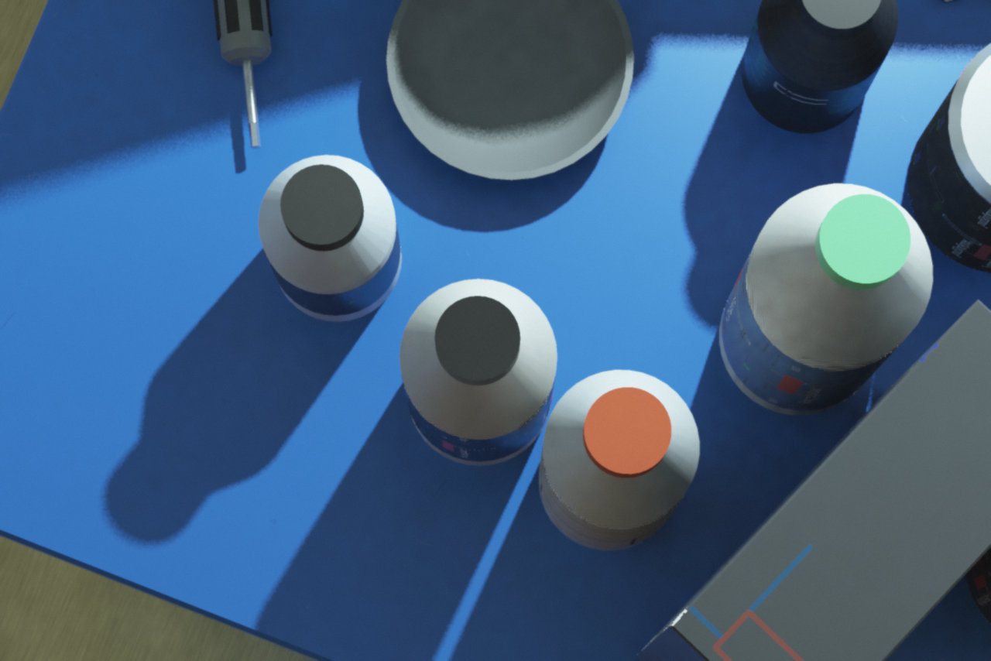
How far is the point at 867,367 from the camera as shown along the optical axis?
3.259 feet

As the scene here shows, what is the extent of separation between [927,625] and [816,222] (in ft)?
0.73

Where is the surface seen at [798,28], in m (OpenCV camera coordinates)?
(0.112, -0.112, 1.030)

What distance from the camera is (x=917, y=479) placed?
0.89 meters

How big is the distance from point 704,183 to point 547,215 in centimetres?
6.5

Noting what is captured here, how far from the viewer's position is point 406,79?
1.11 meters

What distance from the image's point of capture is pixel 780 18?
1.04 meters

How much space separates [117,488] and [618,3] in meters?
0.28

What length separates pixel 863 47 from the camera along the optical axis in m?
1.03

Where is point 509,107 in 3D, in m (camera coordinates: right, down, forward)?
(0.006, -0.090, 1.123)

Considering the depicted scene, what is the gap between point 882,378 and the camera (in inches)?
43.66

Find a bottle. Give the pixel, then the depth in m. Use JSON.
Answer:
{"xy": [330, 238], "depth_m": 1.010}

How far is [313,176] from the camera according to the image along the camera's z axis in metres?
1.01

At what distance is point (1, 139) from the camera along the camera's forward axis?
112.5cm

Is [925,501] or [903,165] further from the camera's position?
[903,165]

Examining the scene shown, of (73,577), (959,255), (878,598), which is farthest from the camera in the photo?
(73,577)

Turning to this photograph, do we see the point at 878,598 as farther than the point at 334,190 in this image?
No

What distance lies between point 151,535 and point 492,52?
0.782 feet
